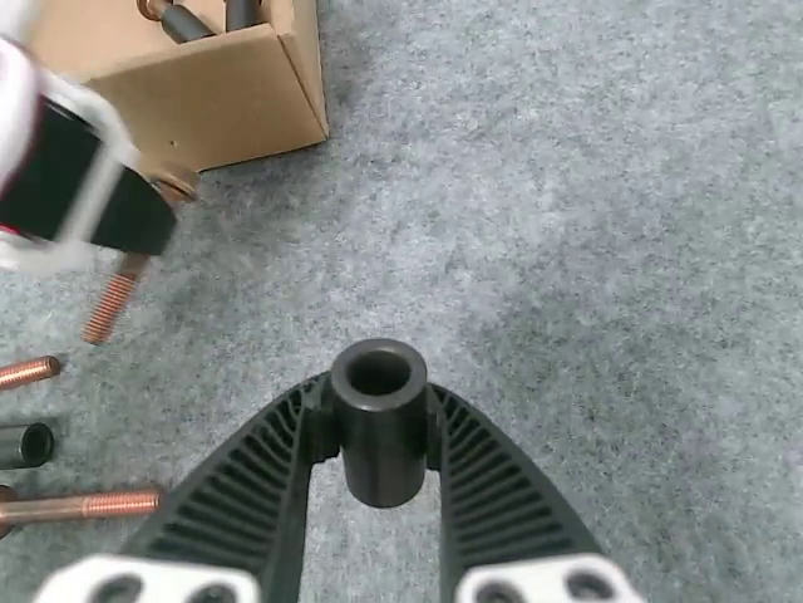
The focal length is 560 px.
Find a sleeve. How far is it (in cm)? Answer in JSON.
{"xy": [21, 442], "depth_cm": 22.3}
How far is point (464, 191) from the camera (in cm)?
25.6
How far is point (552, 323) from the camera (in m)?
0.228
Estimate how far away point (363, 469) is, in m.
0.123
